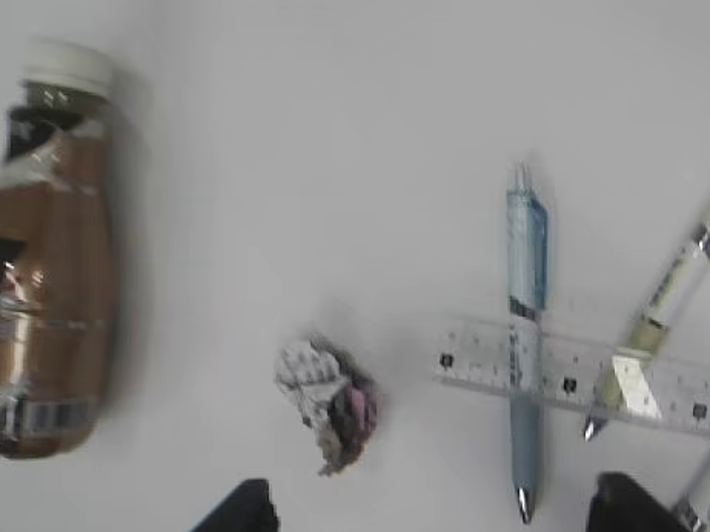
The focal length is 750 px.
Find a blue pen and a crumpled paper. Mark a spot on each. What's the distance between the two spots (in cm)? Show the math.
Blue pen: pixel (524, 340), depth ≈ 30.2 cm
Crumpled paper: pixel (328, 403), depth ≈ 30.1 cm
Offset across the image ≈ 8.3 cm
Depth offset = 30.2 - 30.1 = 0.1 cm
Distance = √(offset across the image² + depth offset²) = √(8.3² + 0.1²) = 8.3 cm
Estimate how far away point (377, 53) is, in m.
0.309
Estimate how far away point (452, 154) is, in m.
0.308
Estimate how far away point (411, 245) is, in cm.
31.5
